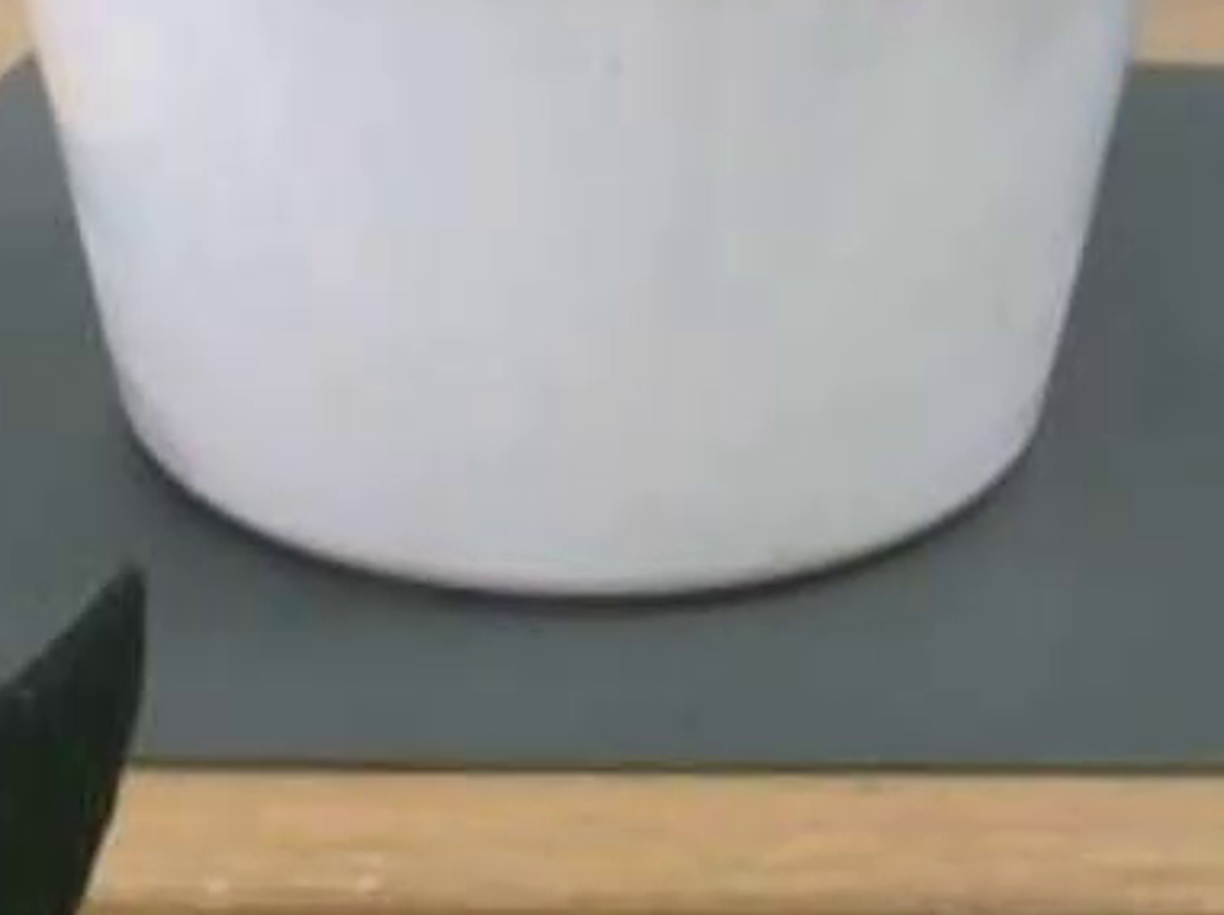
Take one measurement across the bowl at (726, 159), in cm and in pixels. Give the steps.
Real size ≈ 18.2 cm
Endpoints: (59, 140), (1102, 170)
Size in the image = √((1102 − 59)² + (170 − 140)²) = 1043 px
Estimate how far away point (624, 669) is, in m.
0.260
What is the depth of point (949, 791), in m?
0.241
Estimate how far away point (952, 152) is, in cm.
25.0
